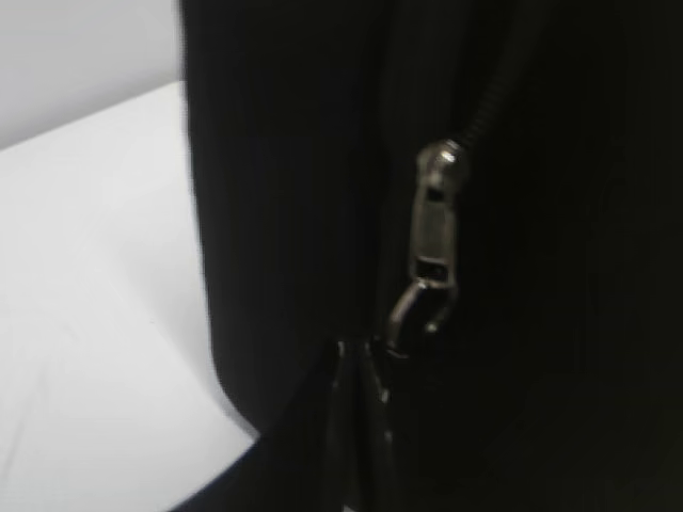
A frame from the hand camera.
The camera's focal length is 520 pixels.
Seen from the camera, of the spot at (273, 476) and the spot at (202, 371) the further one is the spot at (202, 371).
Of the spot at (68, 110) and the spot at (225, 434), the camera is closer to the spot at (225, 434).
The range from the camera to the spot at (183, 358) is 22.6 cm.
